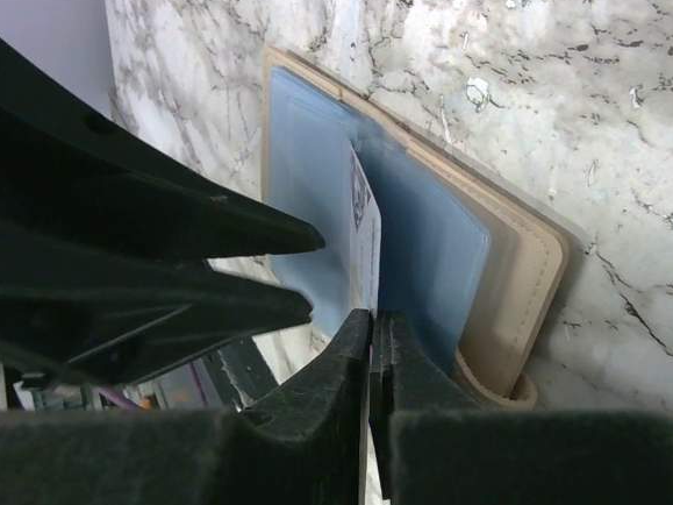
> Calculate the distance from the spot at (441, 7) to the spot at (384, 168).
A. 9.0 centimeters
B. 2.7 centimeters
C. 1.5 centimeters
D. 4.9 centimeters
D
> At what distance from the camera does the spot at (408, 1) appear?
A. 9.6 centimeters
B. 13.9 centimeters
B
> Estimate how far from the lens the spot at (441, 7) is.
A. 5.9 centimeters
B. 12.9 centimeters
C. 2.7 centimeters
B
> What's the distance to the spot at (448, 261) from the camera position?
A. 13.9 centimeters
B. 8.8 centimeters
A
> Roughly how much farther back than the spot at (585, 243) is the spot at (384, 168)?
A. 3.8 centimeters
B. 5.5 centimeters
B
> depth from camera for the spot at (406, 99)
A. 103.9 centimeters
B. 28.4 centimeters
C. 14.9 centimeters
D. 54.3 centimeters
C
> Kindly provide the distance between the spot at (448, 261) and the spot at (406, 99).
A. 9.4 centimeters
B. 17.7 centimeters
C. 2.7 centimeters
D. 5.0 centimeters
D
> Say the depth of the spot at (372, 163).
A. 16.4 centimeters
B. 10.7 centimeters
A
